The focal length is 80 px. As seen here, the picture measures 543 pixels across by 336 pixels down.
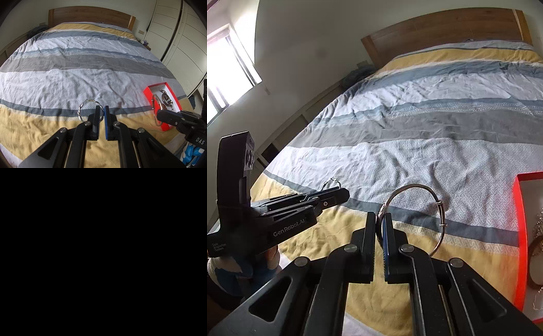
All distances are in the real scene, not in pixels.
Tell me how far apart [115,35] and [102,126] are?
1.271 meters

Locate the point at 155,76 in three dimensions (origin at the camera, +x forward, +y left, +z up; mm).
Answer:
(426, -348, 71)

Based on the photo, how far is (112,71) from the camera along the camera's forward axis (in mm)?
348

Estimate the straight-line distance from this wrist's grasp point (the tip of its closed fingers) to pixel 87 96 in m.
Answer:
0.129

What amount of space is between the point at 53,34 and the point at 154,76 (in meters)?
1.142

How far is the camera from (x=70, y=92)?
0.245 meters

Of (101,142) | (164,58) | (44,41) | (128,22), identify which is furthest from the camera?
(128,22)

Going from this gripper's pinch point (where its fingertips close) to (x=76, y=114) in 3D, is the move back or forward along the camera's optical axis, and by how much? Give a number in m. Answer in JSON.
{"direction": "forward", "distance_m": 0.075}

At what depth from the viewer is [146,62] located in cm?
54.7

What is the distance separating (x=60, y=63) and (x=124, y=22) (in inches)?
67.92

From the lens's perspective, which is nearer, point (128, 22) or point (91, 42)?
point (91, 42)

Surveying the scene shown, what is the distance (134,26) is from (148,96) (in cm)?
193.7

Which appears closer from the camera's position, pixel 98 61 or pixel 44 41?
pixel 98 61

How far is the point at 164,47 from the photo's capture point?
1108mm

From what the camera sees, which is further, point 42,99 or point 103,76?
point 103,76

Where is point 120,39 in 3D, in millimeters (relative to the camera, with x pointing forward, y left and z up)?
(874, -228, 607)

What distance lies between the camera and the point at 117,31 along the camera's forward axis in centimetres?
111.3

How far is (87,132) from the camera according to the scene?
0.070 metres

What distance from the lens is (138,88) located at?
0.326 metres

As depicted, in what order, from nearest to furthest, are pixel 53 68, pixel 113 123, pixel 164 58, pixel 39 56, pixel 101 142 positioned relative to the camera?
1. pixel 113 123
2. pixel 101 142
3. pixel 53 68
4. pixel 39 56
5. pixel 164 58

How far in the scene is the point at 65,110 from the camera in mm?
205

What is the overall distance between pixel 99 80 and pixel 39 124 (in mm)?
265

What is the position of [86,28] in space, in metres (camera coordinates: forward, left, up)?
(0.950, 0.236, 0.890)

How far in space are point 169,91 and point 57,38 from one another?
100.9 centimetres

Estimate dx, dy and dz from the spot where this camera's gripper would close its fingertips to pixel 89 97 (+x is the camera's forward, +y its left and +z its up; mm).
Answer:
(117, 41, 1)

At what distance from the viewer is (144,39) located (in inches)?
63.75

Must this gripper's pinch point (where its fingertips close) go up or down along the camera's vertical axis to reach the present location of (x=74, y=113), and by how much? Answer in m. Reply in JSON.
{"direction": "down", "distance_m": 0.040}
